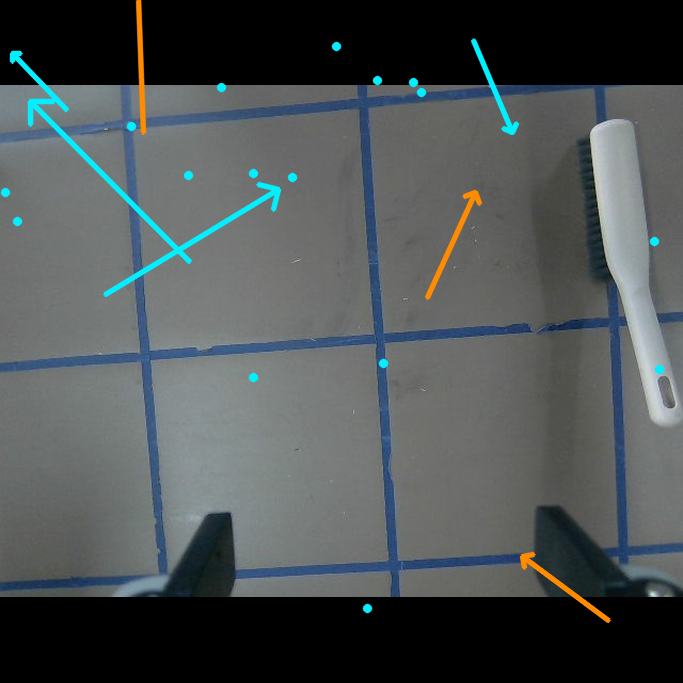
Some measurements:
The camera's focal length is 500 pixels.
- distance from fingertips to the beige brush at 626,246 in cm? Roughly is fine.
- 40 centimetres from the fingertips.
